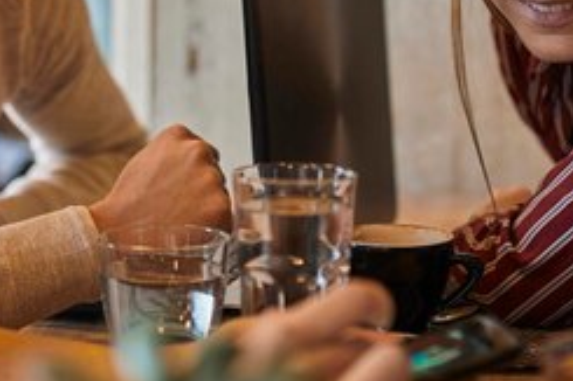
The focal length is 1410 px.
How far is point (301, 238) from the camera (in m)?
0.997
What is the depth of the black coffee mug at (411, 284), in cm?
109.4
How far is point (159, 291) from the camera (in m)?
1.036
